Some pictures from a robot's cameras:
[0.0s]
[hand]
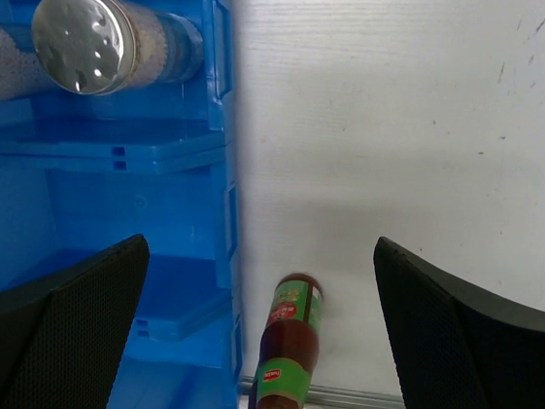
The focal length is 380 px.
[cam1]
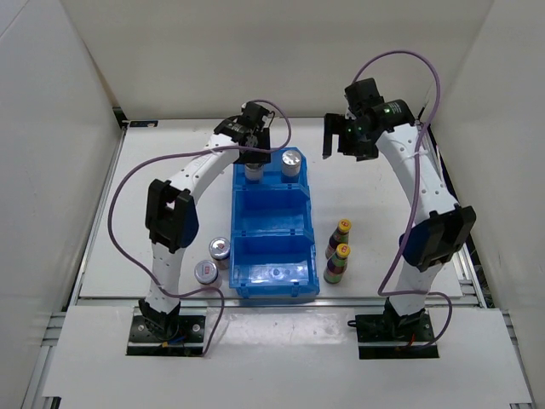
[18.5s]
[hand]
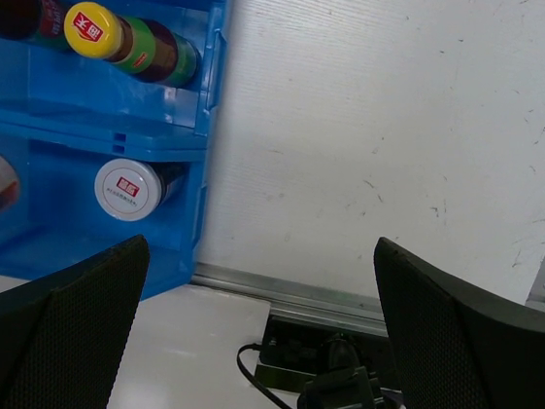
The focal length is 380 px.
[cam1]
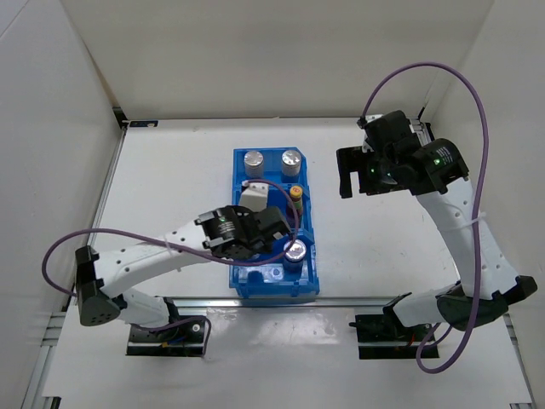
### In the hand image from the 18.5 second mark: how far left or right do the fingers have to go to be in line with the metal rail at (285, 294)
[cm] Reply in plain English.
1.8 cm to the right to line up with the metal rail at (285, 294).

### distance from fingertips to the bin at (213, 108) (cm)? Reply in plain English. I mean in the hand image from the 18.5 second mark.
Close to 26.9 cm.

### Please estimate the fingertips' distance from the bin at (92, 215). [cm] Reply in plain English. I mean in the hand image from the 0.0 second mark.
Around 34.5 cm, I'd say.

